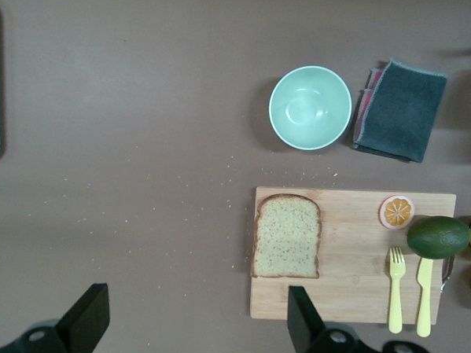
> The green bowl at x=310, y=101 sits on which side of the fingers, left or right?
right
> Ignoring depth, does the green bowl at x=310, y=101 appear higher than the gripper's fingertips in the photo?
yes
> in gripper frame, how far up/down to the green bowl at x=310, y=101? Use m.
up: 0.148 m
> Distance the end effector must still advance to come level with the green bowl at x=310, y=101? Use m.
0.328 m
